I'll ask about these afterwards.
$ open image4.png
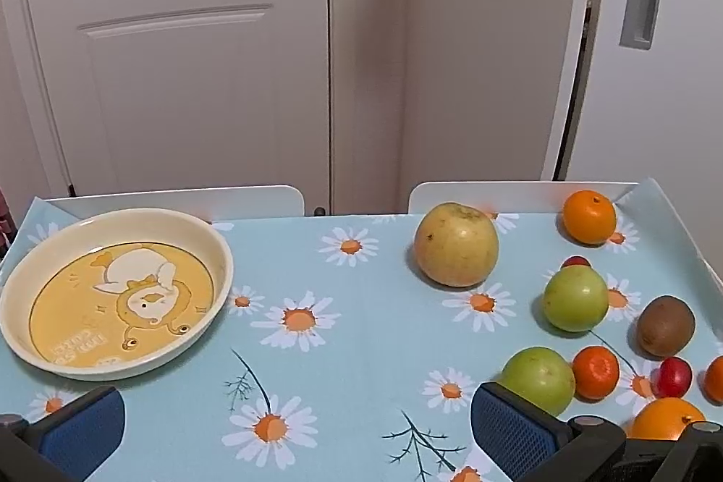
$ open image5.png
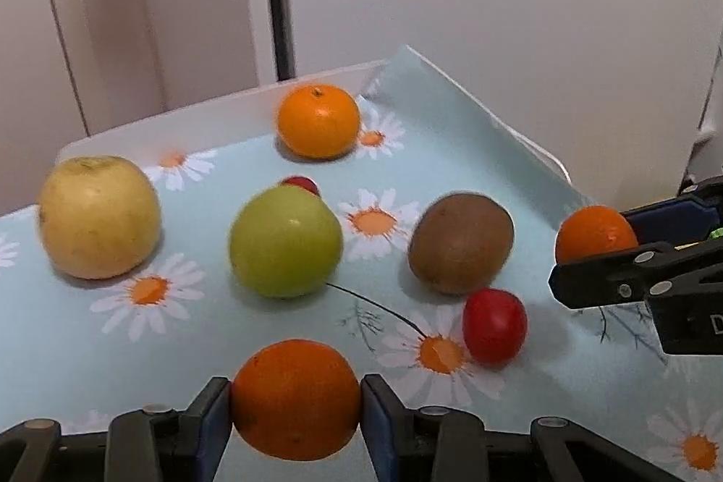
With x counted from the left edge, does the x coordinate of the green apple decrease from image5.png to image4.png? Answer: no
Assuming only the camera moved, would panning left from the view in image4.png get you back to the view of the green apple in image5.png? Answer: no
